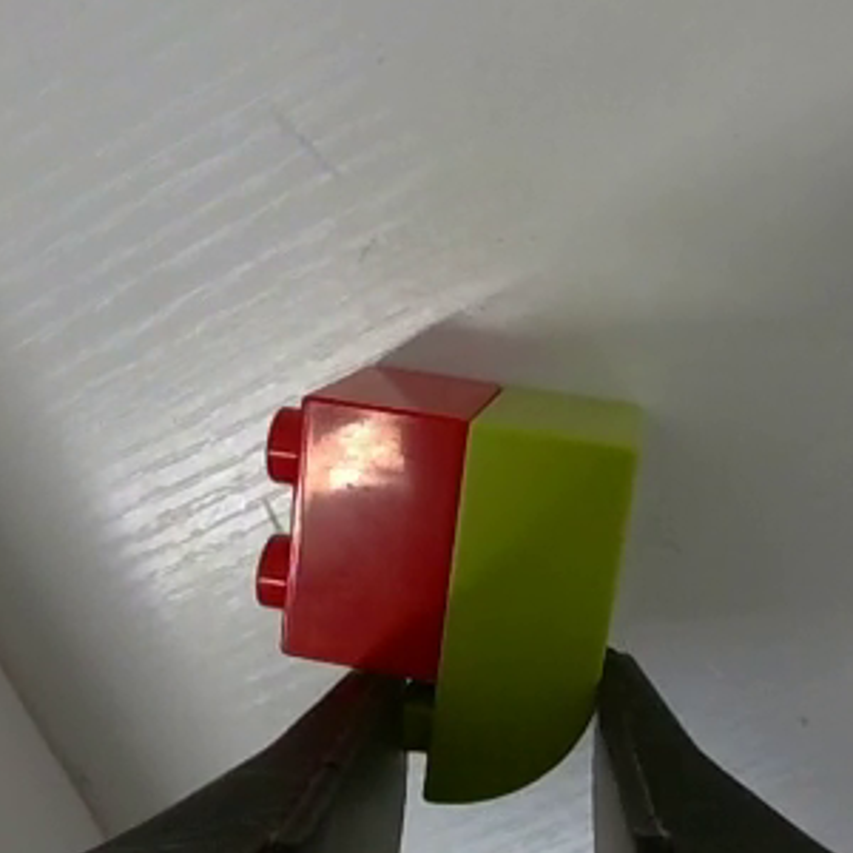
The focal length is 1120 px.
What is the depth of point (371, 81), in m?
0.145
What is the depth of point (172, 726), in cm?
17.6
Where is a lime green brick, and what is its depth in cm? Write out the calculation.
Position in the image: (553, 459)
Opposite edges: (450, 590), (610, 613)
Apparent size = sqrt((610 - 450)^2 + (613 - 590)^2) = 162 px
Actual size: about 1.9 cm
Depth = focal length * actual size / apparent size = 1120 * 1.9 / 162 = 13.1 cm
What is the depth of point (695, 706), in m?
0.163
